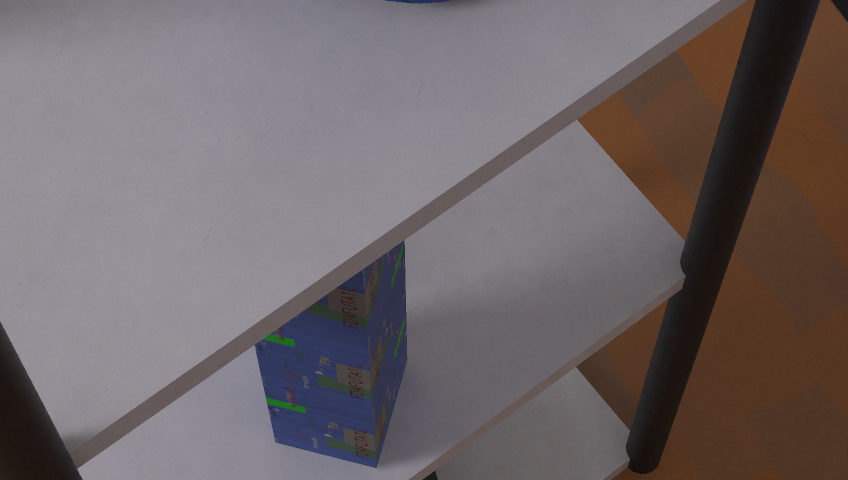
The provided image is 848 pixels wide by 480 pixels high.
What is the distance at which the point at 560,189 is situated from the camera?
0.82 m

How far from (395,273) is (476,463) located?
0.36 meters

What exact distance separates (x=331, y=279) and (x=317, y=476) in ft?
0.77

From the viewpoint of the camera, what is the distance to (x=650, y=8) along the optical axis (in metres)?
0.58

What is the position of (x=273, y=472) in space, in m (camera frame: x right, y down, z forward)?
(-0.056, 0.087, 0.774)

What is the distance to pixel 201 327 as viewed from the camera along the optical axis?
1.781 ft

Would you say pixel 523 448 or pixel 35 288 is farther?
pixel 523 448

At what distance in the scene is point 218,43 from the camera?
57.7cm

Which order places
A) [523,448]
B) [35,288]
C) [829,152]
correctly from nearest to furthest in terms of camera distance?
[35,288] → [523,448] → [829,152]

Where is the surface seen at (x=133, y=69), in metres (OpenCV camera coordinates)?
(-0.081, -0.047, 0.574)

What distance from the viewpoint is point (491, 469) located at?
102.2cm

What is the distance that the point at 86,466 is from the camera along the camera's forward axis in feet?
2.54

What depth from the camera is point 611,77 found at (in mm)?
574

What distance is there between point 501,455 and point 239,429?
10.59 inches

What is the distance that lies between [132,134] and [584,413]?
1.666 ft

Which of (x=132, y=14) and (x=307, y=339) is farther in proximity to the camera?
(x=307, y=339)

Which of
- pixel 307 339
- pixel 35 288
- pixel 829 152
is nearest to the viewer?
pixel 35 288

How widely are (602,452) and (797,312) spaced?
0.13m

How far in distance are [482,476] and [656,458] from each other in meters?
0.09

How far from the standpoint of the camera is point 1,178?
0.56 metres

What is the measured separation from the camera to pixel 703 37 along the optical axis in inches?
44.65

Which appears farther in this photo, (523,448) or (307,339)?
(523,448)

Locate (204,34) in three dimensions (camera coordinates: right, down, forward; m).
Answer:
(-0.062, -0.058, 0.578)
